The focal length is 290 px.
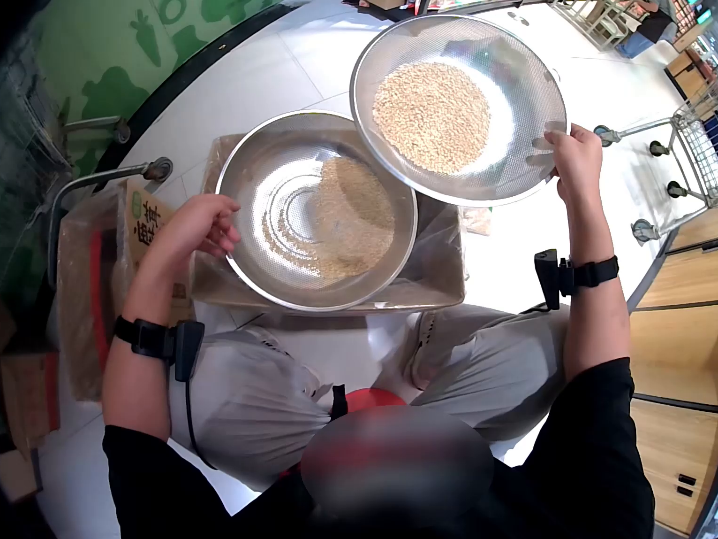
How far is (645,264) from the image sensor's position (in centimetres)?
86.1

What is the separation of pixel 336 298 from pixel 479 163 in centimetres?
32.8

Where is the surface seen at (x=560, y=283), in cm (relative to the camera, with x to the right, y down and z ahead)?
(22.9, 1.6, 27.1)

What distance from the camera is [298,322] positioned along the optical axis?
31.10 inches

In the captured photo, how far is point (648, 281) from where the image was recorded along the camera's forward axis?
30.11 inches

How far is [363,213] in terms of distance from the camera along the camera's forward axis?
0.596 meters

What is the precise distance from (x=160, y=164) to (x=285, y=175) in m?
0.628

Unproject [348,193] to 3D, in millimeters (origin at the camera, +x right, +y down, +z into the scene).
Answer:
(-24, -158, 591)

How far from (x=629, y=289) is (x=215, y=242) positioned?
56.29 inches

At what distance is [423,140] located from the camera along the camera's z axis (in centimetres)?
35.8

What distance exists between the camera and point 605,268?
223 mm

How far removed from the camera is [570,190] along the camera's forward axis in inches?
9.64

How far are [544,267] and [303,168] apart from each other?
482mm

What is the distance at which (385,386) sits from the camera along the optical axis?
2.514 ft

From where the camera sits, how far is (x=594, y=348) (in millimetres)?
231

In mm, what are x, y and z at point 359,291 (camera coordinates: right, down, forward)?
(0, 40, 516)
